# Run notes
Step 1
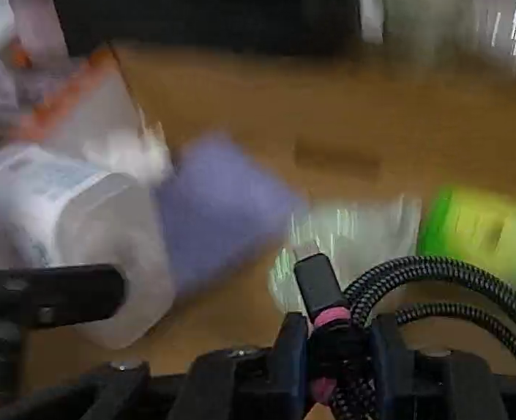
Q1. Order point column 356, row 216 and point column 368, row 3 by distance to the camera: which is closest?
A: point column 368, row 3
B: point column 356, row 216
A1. B

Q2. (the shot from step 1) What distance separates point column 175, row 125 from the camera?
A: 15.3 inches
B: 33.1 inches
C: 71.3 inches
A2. A

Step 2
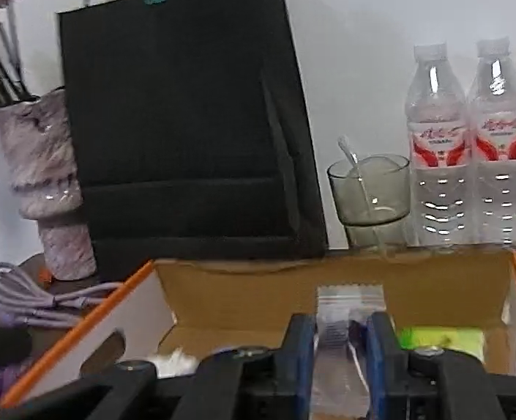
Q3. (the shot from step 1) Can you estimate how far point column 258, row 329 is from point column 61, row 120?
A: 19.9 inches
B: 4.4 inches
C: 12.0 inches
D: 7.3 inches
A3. D

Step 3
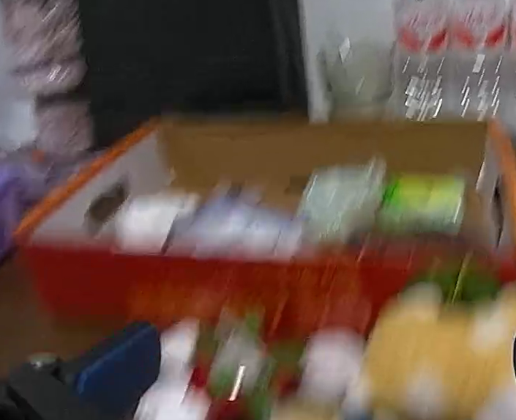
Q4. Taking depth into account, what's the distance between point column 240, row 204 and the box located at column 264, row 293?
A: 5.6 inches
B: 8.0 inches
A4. B

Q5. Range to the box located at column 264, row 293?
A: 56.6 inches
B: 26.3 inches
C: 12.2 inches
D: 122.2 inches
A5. C

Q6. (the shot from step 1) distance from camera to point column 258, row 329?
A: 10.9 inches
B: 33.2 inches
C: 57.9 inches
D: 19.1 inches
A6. A

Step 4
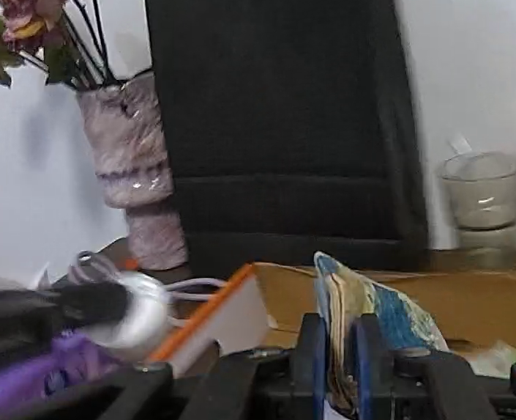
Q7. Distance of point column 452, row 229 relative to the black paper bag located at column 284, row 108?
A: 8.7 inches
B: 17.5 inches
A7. A

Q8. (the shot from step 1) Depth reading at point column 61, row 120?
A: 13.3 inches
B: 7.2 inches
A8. A

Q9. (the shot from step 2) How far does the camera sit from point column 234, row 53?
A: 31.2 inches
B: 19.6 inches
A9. B

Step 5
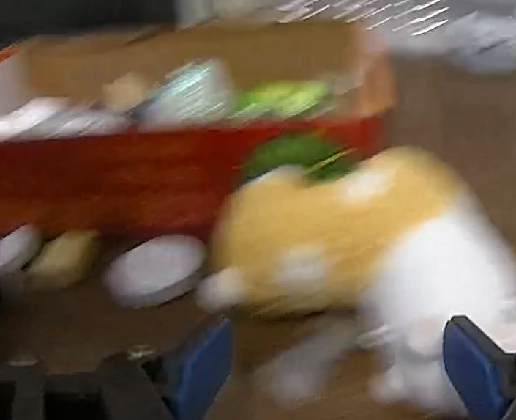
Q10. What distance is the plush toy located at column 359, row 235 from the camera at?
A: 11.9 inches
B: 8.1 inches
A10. B

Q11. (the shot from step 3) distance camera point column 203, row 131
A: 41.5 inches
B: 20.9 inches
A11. B

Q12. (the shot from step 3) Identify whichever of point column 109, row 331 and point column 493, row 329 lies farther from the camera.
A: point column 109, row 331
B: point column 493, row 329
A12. A

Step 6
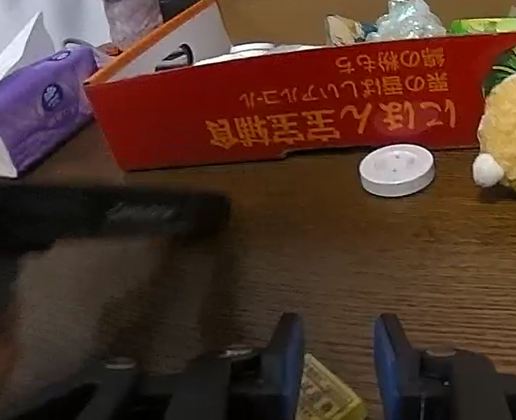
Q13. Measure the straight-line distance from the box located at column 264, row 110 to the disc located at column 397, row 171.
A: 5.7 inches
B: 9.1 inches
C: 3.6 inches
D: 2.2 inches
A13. C

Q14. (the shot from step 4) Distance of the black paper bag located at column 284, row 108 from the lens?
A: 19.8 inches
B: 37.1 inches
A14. A

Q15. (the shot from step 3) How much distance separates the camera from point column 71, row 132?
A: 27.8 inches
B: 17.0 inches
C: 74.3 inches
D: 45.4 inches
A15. A

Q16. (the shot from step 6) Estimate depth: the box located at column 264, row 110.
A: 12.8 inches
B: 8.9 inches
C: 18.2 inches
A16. A

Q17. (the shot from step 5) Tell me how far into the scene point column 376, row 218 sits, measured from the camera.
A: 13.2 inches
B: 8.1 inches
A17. B

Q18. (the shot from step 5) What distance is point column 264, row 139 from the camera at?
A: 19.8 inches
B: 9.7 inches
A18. B

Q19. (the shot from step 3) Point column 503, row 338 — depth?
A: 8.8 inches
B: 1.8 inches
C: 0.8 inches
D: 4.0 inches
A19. A

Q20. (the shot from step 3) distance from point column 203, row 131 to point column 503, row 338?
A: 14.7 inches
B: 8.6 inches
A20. A

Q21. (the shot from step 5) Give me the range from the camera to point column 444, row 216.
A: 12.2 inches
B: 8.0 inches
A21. B

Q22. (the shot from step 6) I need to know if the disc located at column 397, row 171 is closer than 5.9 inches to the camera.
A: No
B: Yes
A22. A

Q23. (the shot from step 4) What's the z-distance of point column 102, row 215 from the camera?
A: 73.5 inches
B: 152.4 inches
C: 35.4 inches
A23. C

